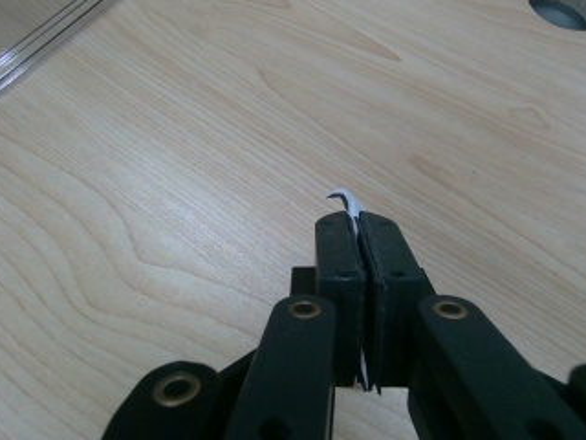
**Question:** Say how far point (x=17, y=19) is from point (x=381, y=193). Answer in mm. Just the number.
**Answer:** 219

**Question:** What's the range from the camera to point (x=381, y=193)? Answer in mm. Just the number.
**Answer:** 177

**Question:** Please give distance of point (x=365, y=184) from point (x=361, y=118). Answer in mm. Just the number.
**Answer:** 37

